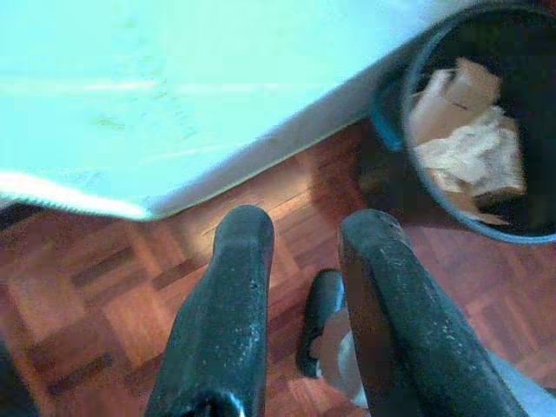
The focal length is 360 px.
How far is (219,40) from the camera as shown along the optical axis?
219 mm

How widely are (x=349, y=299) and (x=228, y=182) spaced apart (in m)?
0.493

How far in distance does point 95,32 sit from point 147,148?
0.435 ft

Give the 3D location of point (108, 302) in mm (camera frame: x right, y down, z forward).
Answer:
(-295, 159, 616)

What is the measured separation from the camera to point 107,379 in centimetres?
60.7

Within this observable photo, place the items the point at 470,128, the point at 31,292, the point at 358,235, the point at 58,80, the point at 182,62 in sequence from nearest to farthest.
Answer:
the point at 358,235
the point at 58,80
the point at 182,62
the point at 470,128
the point at 31,292

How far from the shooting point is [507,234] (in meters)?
0.366

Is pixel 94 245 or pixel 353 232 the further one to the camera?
pixel 94 245

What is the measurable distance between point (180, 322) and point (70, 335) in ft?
2.203

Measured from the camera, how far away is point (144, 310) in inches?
24.44

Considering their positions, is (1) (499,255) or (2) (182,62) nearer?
(2) (182,62)

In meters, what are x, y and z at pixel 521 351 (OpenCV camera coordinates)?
(0.474, 0.269, 0.671)

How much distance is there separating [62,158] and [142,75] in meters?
0.089

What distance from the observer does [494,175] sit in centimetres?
50.7

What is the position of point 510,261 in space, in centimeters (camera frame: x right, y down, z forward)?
(46.0, 9.8, 68.2)

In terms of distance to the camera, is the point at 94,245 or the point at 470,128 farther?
the point at 94,245

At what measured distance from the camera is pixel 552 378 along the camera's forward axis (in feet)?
2.197

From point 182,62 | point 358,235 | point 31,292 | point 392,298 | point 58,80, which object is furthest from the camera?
point 31,292

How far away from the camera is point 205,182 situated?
491 millimetres

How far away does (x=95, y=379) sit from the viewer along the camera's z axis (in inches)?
23.80

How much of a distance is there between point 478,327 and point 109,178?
69.2 cm

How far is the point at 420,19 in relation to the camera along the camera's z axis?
346mm

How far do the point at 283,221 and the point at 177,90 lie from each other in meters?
0.424
